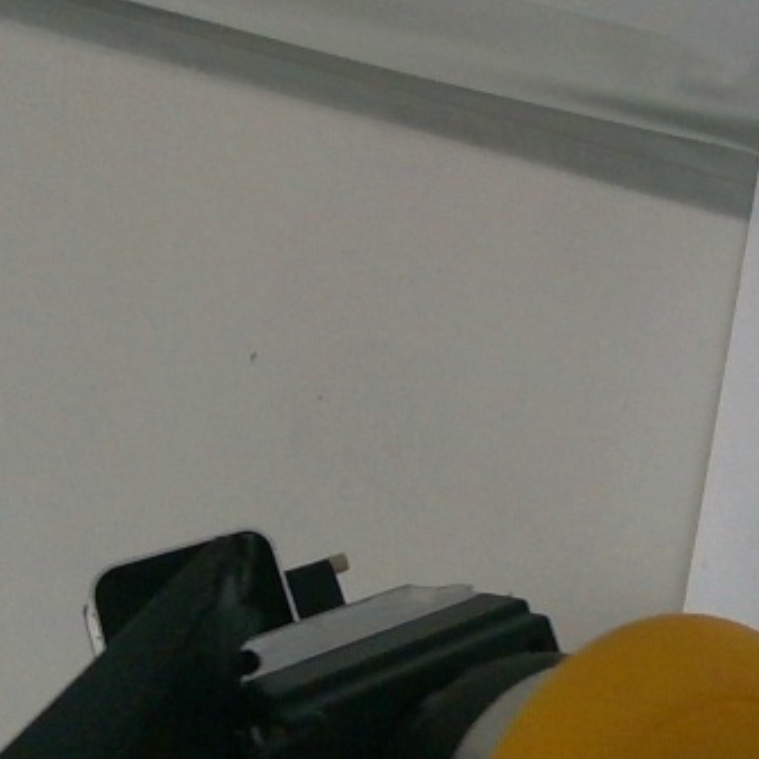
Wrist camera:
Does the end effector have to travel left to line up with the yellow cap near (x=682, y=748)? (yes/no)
no
